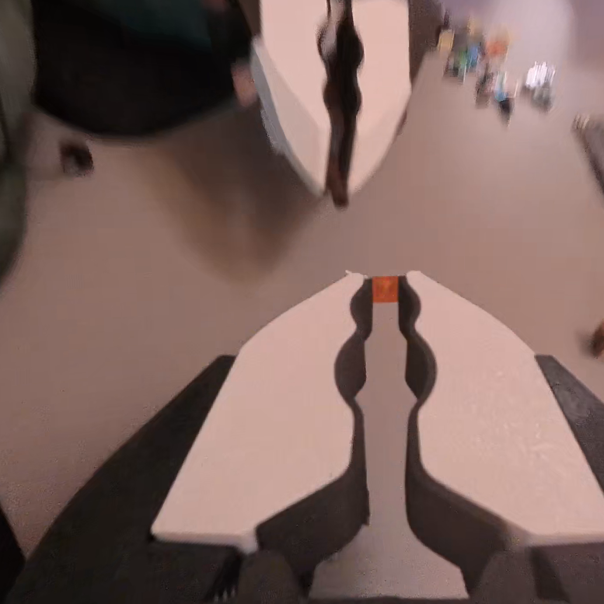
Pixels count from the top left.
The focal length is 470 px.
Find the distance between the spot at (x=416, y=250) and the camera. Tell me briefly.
26.4 centimeters.
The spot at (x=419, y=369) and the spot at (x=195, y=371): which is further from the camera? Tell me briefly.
The spot at (x=195, y=371) is the more distant one.
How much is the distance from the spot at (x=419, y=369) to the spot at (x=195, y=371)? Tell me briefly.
Looks like 14.8 centimeters.
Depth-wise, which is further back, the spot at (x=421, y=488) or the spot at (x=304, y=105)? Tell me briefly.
Probably the spot at (x=304, y=105).
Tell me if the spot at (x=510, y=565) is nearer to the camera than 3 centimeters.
nope
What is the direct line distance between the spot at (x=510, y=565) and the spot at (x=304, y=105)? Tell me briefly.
About 15.9 centimeters.
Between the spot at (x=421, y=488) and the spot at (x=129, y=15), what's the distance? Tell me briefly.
36.6 centimeters or so.
